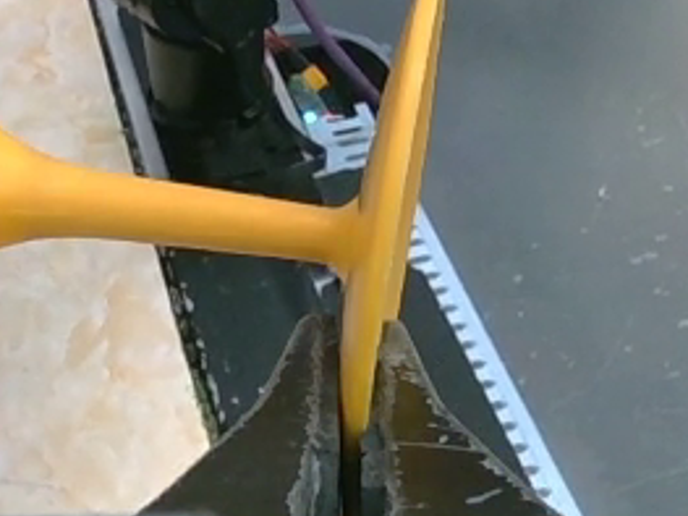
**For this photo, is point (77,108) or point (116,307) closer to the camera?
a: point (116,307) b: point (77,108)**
a: point (116,307)

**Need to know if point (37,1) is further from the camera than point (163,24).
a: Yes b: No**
a: Yes

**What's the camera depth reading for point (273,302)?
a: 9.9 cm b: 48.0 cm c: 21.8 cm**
b: 48.0 cm

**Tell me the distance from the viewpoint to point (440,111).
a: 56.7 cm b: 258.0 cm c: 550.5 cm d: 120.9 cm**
a: 56.7 cm

